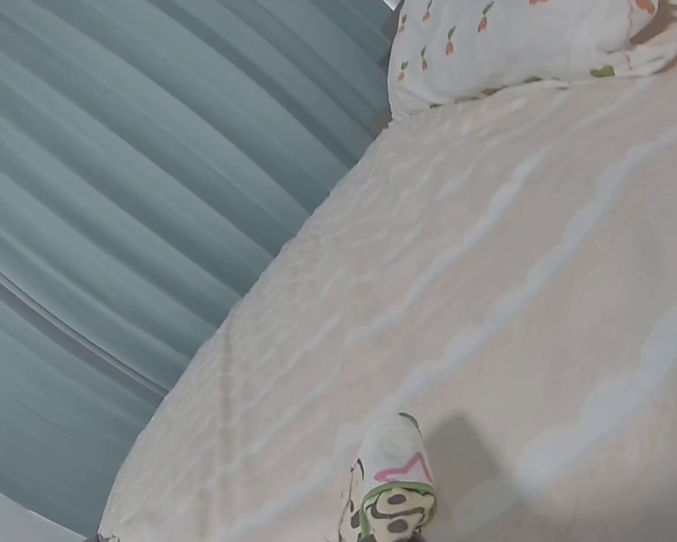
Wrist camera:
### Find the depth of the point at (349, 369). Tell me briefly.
Looks like 22.5 cm.

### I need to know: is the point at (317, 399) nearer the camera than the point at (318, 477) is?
no

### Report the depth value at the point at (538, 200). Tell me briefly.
Its depth is about 18.8 cm.

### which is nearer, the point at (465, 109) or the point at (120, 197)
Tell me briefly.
The point at (465, 109) is in front.

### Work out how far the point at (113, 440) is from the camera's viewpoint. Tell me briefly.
I'd say 143.0 cm.

